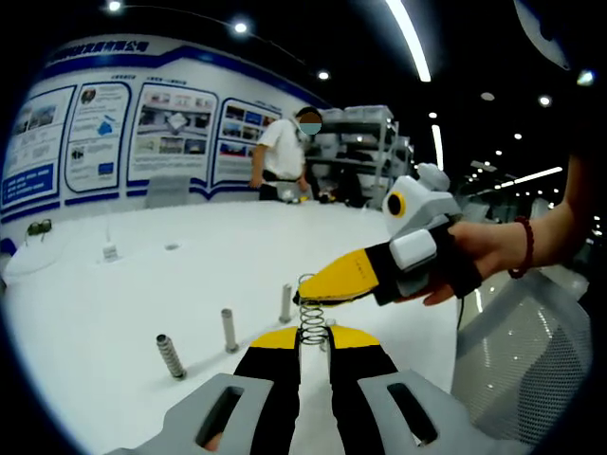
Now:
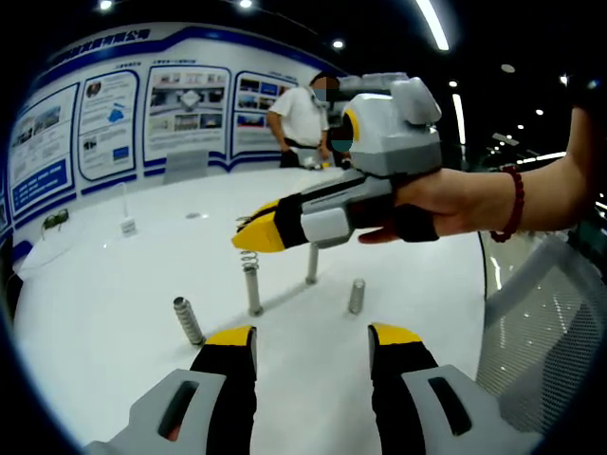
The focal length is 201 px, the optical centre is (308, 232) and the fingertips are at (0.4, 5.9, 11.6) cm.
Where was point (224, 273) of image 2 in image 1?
[202, 311]
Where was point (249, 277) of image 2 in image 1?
[225, 318]
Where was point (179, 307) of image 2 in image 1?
[162, 344]
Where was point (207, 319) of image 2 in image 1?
[186, 356]
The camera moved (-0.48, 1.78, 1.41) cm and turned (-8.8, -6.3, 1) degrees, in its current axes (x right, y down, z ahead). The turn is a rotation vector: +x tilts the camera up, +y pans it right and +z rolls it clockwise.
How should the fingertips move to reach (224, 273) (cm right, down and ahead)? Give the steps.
Match in image 1: (202, 311)
Lens distortion: too large to triangulate
Depth by eye ≈ 26.3 cm
Right of the camera ≈ -11.9 cm
Down from the camera ≈ 5.8 cm
Offset = (right, down, depth) − fingertips = (-11.9, 5.8, 26.3) − (0.4, 5.9, 11.6) = (-12.3, -0.1, 14.7) cm
Between the fingers? no
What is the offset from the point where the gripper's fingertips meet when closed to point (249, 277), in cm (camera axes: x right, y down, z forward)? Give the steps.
Match in image 1: (225, 318)
Lens distortion: too large to triangulate
Depth by eye ≈ 18.1 cm
Right of the camera ≈ -5.5 cm
Down from the camera ≈ 4.2 cm
Offset = (right, down, depth) − fingertips = (-5.5, 4.2, 18.1) − (0.4, 5.9, 11.6) = (-5.9, -1.7, 6.5) cm
Between the fingers? no
